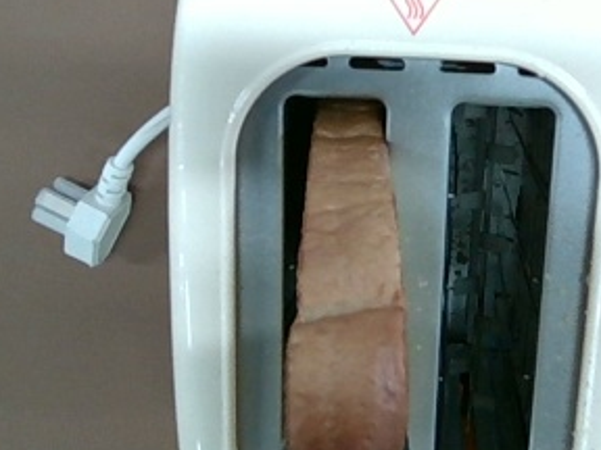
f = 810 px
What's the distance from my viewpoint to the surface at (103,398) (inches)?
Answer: 16.7 inches
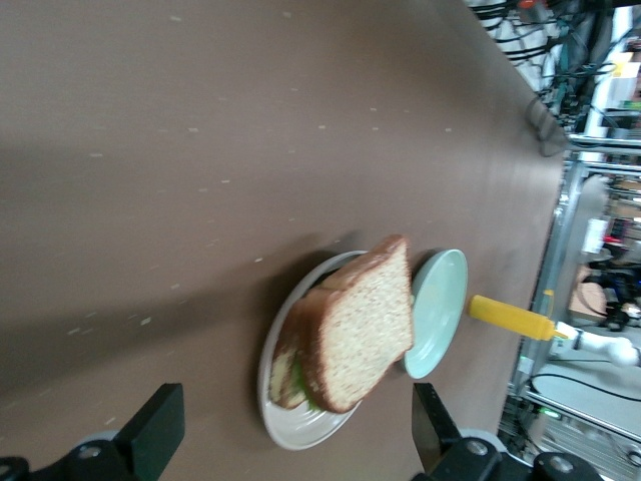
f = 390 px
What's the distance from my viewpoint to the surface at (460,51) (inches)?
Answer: 19.4 inches
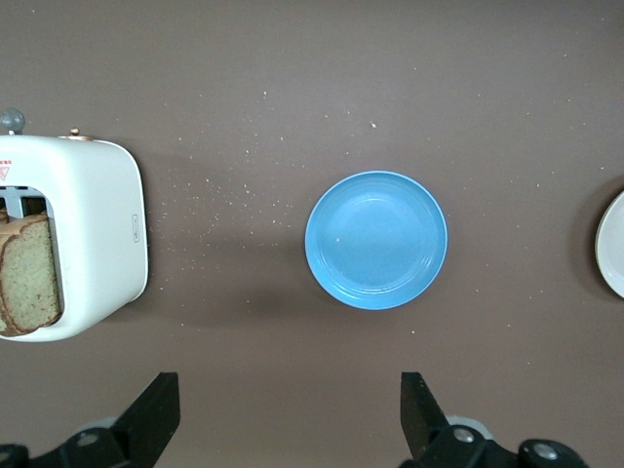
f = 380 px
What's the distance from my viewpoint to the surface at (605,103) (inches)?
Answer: 20.2 inches
